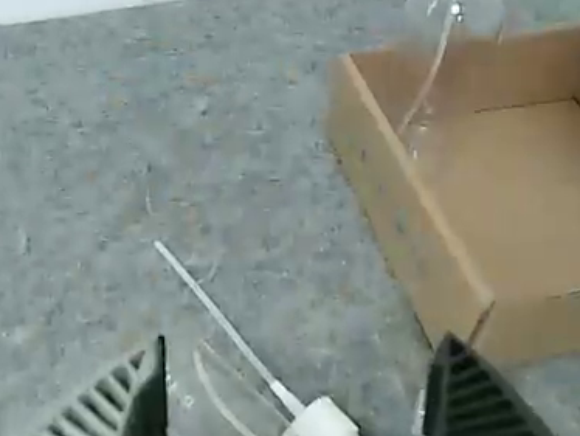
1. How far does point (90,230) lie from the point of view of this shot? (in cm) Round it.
approximately 35 centimeters
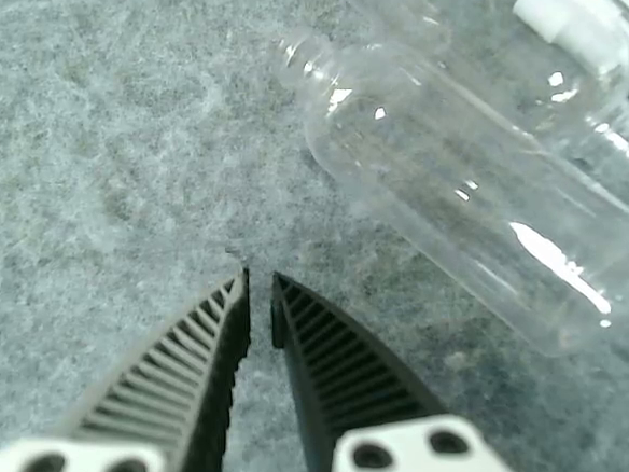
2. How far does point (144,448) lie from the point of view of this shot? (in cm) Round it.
approximately 7 centimeters
